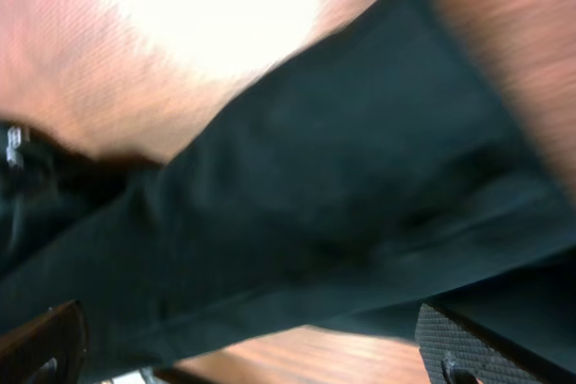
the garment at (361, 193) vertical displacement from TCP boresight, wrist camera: 0.8 cm up
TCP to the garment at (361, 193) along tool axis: 6.3 cm
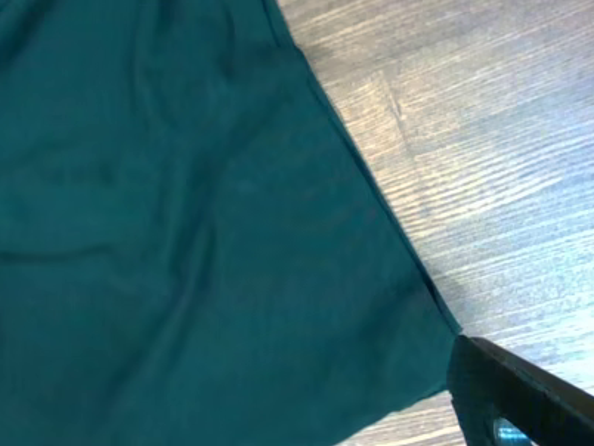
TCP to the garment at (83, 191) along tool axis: 22.1 cm
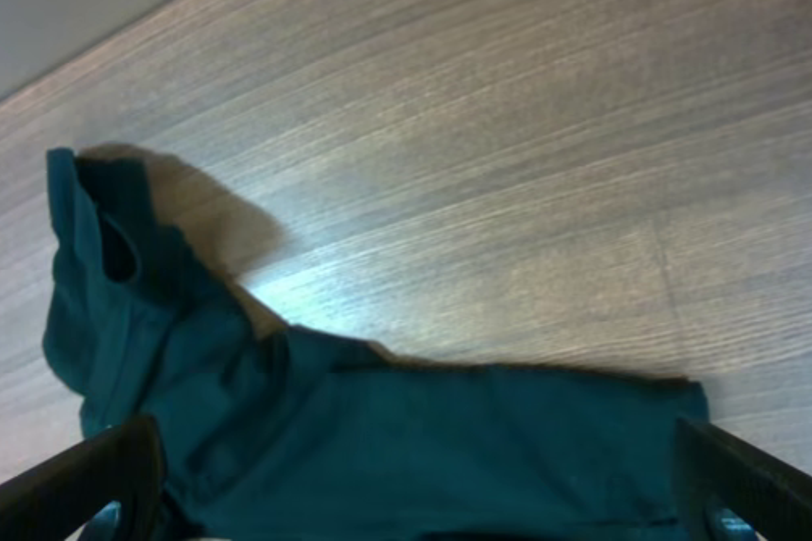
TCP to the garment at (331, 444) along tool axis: 21.2 cm
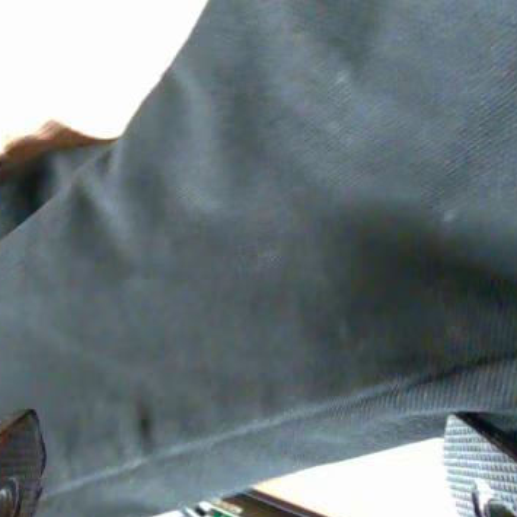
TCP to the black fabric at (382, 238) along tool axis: 2.2 cm
